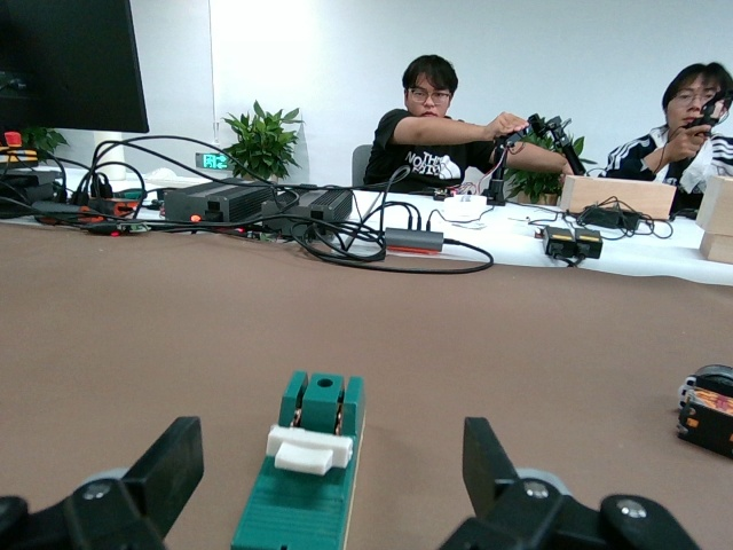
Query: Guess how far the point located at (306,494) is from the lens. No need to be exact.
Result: About 19 centimeters
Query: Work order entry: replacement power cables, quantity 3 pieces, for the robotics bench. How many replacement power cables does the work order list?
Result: The work order lists 3 pieces.
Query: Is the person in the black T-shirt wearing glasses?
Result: Yes, they are
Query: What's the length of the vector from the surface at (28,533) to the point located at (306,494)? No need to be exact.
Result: About 11 centimeters
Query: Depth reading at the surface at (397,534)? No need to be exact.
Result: About 21 centimeters
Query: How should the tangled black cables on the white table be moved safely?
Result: Gently, without yanking them
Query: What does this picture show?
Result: Two people sit at a white table with cables and electronic equipment, while a green device with a white part lies on a brown surface between two black grippers in the foreground.
